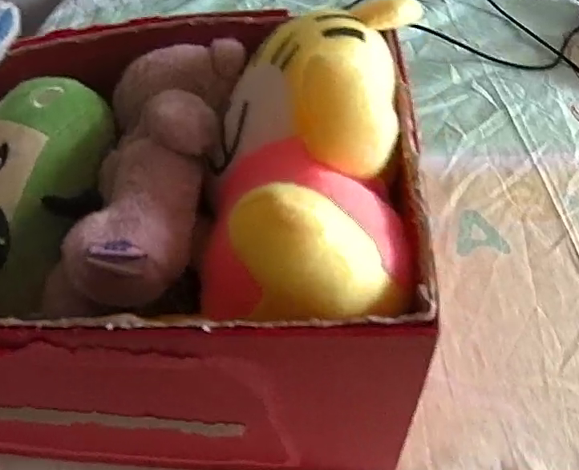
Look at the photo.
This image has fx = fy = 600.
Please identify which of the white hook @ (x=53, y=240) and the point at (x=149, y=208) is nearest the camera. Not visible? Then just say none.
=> none
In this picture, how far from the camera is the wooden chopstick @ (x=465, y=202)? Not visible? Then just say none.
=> none
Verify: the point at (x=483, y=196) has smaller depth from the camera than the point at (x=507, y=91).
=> Yes.
